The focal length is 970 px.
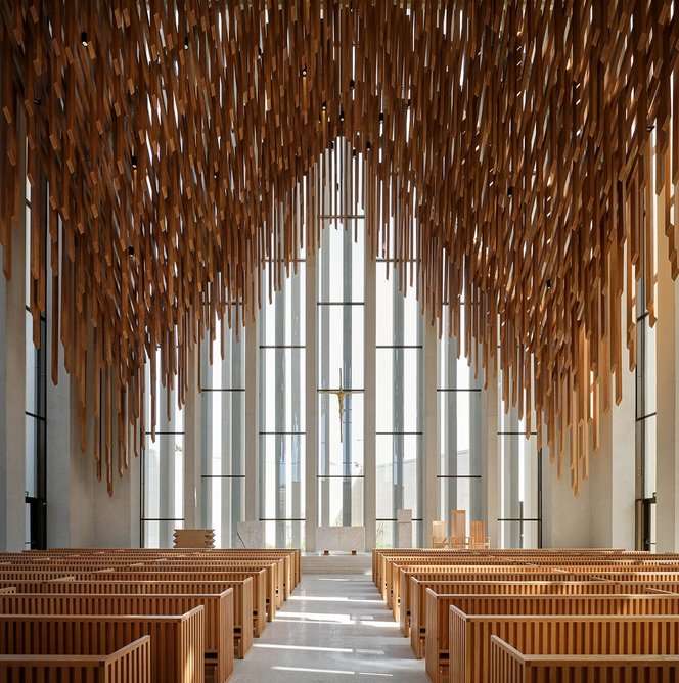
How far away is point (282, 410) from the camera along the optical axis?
20.5 metres

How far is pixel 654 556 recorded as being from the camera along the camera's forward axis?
11781 mm

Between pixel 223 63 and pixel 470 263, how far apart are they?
205 inches

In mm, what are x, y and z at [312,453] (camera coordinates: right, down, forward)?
(-555, 2294, 19906)

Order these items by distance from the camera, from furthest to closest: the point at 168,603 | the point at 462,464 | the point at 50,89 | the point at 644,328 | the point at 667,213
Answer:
the point at 462,464 > the point at 644,328 > the point at 50,89 > the point at 667,213 > the point at 168,603

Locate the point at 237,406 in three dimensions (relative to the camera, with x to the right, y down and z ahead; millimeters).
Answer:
(-2135, 1363, 20391)

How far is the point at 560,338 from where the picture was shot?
1268cm

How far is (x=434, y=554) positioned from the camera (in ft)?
41.2

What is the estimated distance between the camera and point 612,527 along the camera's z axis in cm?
1681

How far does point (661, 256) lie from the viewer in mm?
14469

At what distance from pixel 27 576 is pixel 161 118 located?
6099 mm

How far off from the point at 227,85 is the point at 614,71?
15.9 ft

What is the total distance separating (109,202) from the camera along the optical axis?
42.8ft

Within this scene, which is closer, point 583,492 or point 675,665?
point 675,665

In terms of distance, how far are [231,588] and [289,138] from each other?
8.81 m

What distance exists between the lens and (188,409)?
64.0 ft

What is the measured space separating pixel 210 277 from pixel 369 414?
6.07 meters

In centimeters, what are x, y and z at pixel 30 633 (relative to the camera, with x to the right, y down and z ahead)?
(-170, 160, 533)

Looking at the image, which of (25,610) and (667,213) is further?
(667,213)

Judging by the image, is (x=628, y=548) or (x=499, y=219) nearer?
(x=499, y=219)

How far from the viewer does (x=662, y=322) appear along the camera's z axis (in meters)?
14.1

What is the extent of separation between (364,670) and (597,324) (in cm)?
578

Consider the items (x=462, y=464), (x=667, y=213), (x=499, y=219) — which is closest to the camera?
(x=667, y=213)
